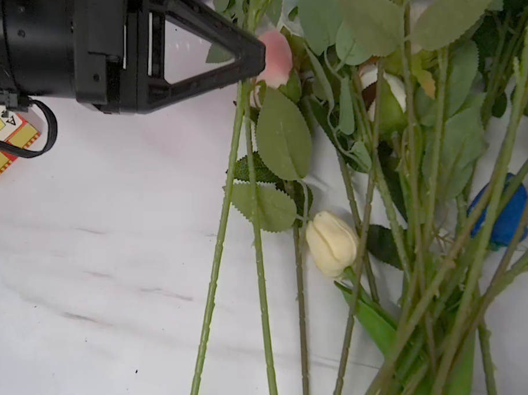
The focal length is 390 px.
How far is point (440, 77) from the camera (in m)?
0.270
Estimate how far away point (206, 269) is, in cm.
31.2
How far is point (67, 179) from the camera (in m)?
0.382
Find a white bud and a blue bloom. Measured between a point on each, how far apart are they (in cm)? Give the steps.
White bud: at (332, 237), depth ≈ 26.2 cm
Blue bloom: at (503, 235), depth ≈ 24.7 cm
Difference in the image plane ≈ 10.4 cm
Depth difference = 26.2 - 24.7 = 1.5 cm
Distance = √(difference in the image plane² + depth difference²) = √(10.4² + 1.5²) = 10.5 cm
